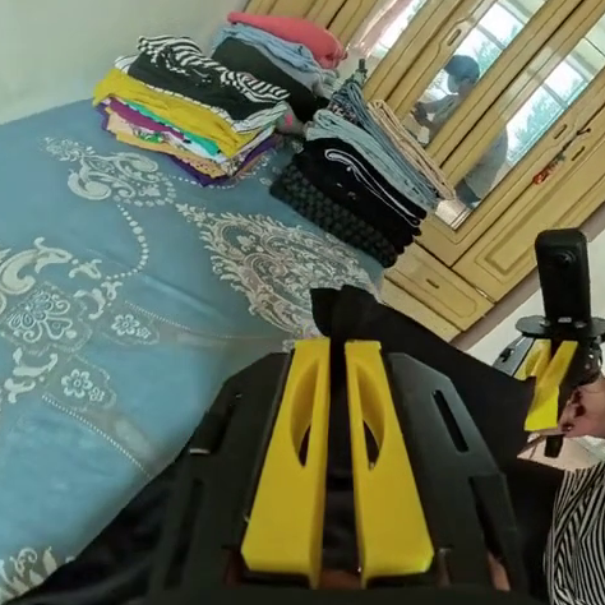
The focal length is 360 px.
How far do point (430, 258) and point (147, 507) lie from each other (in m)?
1.710

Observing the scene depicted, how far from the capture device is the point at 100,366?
396 mm

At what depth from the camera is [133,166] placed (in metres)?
0.723

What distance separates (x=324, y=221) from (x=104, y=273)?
0.565 m

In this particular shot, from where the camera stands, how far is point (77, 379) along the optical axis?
0.369 meters

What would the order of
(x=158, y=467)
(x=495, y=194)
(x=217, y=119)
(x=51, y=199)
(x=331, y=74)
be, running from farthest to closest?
(x=495, y=194)
(x=331, y=74)
(x=217, y=119)
(x=51, y=199)
(x=158, y=467)

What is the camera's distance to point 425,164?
2.681ft

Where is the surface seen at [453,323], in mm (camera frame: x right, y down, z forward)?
(866, 106, 1937)

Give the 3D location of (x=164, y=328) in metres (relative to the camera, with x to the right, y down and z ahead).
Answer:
(-0.193, 0.032, 0.481)

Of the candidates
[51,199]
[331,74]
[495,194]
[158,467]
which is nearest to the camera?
[158,467]

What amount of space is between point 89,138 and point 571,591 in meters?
1.230

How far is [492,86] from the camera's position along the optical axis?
1.224 metres

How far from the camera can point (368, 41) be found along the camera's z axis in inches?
49.10

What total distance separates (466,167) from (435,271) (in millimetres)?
550

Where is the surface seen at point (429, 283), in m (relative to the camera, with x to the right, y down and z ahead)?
(0.667, -0.109, 1.823)

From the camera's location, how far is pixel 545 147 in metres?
1.293

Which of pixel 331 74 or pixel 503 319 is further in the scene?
pixel 503 319

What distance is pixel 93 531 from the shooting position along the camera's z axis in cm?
26.7

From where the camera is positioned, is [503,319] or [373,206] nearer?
[373,206]

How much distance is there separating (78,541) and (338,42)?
4.485ft

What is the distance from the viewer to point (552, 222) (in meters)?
1.471

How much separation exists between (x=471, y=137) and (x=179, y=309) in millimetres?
1445

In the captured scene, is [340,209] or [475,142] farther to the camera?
[475,142]
